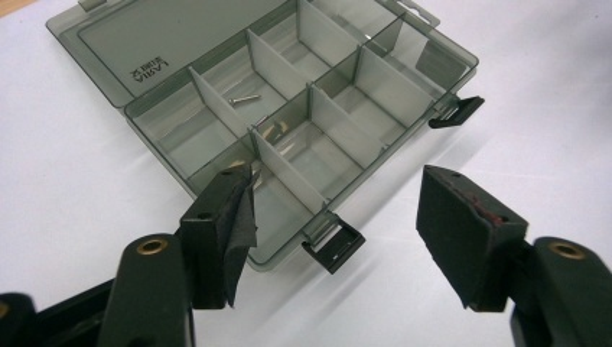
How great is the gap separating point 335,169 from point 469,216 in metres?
0.158

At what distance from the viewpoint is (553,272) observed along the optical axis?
4.9 centimetres

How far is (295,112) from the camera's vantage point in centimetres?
20.9

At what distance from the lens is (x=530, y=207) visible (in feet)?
0.708

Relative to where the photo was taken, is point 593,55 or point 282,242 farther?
point 593,55

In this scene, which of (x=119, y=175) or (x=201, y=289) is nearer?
(x=201, y=289)

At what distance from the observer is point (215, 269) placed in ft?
0.253

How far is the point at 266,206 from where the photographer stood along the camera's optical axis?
20.9cm

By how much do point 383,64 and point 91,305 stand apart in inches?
7.86

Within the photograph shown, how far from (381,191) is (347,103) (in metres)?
0.074

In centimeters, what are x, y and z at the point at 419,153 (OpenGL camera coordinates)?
(8.3, 1.5, -22.9)

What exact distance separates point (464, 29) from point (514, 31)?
4.7 cm

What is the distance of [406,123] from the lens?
231mm

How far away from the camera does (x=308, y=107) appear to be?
218 mm

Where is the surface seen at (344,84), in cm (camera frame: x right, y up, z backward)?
(2.9, 6.8, -23.8)

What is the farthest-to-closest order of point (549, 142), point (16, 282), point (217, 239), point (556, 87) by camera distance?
point (556, 87)
point (549, 142)
point (16, 282)
point (217, 239)

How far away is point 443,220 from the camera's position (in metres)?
0.075
